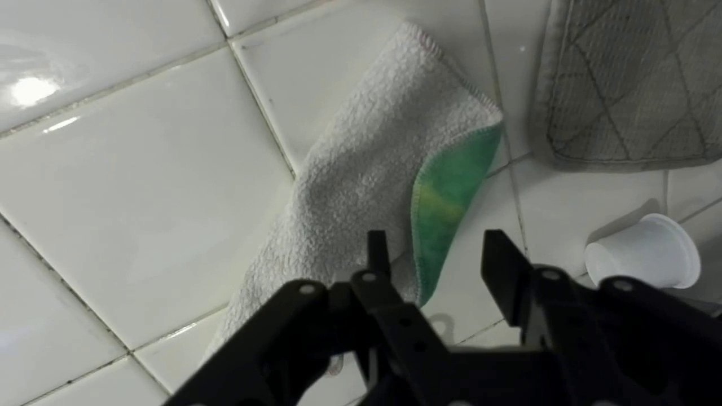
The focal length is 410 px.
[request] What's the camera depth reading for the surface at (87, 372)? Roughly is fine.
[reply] 0.20 metres
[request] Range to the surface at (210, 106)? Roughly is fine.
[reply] 0.17 metres
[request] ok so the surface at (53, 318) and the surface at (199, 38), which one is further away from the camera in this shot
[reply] the surface at (53, 318)
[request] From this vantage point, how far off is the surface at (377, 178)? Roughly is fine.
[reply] 0.19 metres
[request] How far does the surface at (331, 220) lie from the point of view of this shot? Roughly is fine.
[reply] 0.19 metres
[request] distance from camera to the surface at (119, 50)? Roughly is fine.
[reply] 0.16 metres
